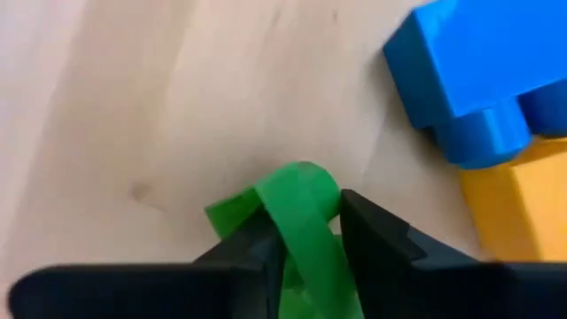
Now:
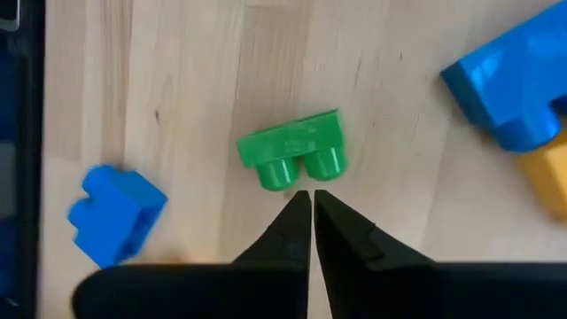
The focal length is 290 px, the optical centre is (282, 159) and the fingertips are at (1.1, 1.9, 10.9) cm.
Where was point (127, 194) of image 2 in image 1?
out of view
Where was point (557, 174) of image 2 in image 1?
[526, 201]
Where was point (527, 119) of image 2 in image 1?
[492, 115]
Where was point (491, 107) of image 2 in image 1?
[448, 87]
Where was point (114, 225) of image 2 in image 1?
out of view
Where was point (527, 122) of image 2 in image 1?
[491, 120]
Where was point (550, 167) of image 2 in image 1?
[518, 190]
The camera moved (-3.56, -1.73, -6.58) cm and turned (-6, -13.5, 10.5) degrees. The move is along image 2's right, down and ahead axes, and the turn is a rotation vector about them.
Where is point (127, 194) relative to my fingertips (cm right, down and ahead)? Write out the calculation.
In image 1: out of view, so can't triangulate
Depth by eye ≈ 20.5 cm
Right of the camera = (x - centre x) * depth / focal length = (127 - 282) * 20.5 / 290 = -11.0 cm
Down from the camera = (y - centre y) * depth / focal length = (194 - 159) * 20.5 / 290 = 2.5 cm
From the fingertips = (right, down, depth) - fingertips = (-11.0, 2.5, 20.5) - (1.1, 1.9, 10.9) = (-12.1, 0.6, 9.6) cm
Between the fingers? no
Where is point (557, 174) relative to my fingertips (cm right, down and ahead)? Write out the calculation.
In image 1: (526, 201)
Lens distortion: small
With the camera's turn undone = (526, 201) rotated by (6, 13.5, -10.5) degrees = (676, 113)
Disparity in x = 676 - 557 = 119 px
Pixels from centre = 676 - 282 = 394 px
Depth = (focal length * move right - pixels from centre * move ahead) / disparity = (290 * (-3.56) - 394 * (-6.58)) / 119 = (-1032.4 - (-2592.52)) / 119 = 1560.12 / 119 = 13.1 cm
Right of the camera ≈ 12.6 cm
Down from the camera ≈ 0.7 cm
From the fingertips = (right, down, depth) - fingertips = (12.6, 0.7, 13.1) - (1.1, 1.9, 10.9) = (11.5, -1.2, 2.2) cm
Between the fingers? no
